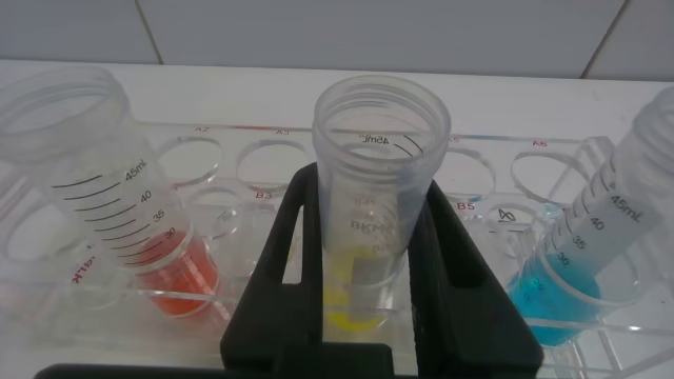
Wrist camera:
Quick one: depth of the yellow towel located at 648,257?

not found

What distance separates the point at 226,98 from the camera?

about 28.1 centimeters

Let me know the depth of the rack located at 495,174.

about 22.9 centimeters

What is the distance between the point at 516,361 and the point at 52,296, measured point to point?

about 20.5 centimeters

Can the camera see the yellow tube right now? (yes/no)

yes

